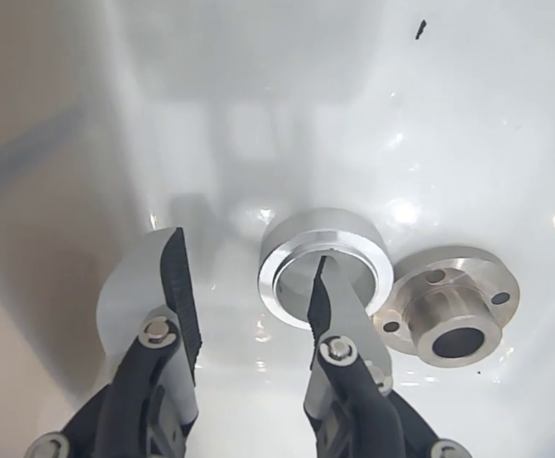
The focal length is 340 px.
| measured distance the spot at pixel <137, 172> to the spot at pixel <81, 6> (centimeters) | 5 |
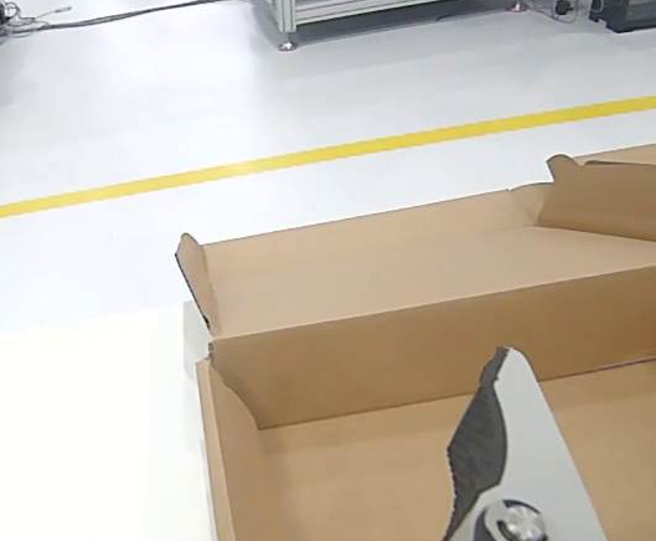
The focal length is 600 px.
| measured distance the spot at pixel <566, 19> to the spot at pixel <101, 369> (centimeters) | 312 |
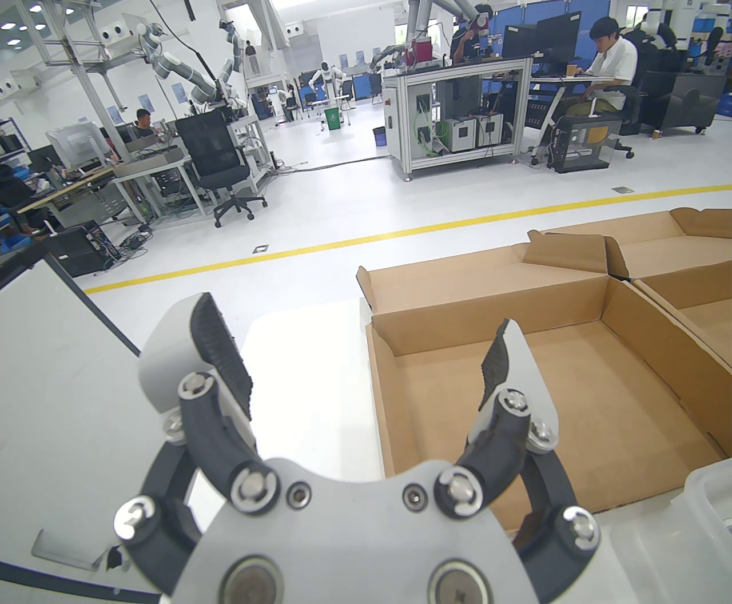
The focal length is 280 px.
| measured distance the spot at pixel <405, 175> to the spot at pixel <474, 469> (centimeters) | 329 |
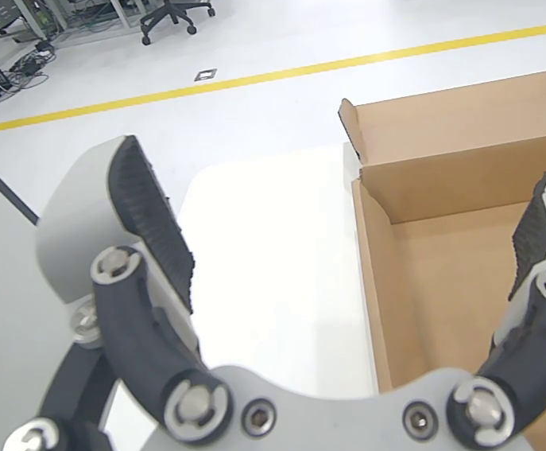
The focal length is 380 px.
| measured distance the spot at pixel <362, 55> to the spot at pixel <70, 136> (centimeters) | 167 |
